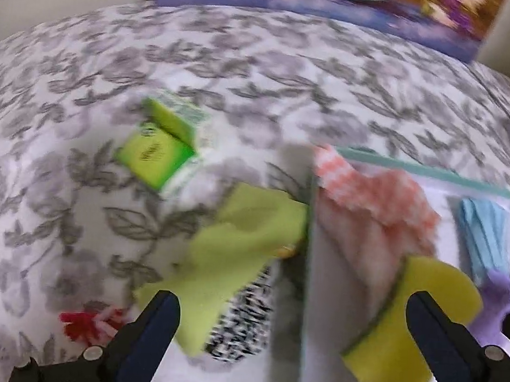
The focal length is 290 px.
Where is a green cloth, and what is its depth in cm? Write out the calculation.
Pixel: (257, 222)
Edges: (197, 233), (249, 283)
Apparent size = sqrt((249 - 197)^2 + (283 - 233)^2) = 72 px
True size ≈ 4.4 cm
Depth = focal length * true size / apparent size = 290 * 4.4 / 72 = 17.7 cm
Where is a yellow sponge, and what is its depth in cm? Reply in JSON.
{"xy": [386, 360], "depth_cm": 15.6}
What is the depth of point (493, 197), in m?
0.276
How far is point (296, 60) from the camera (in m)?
0.322
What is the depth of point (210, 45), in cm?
31.9
